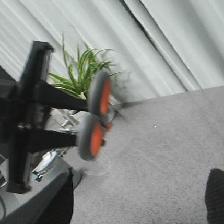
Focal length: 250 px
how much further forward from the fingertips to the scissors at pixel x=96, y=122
12.8 centimeters.
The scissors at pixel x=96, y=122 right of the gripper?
No.
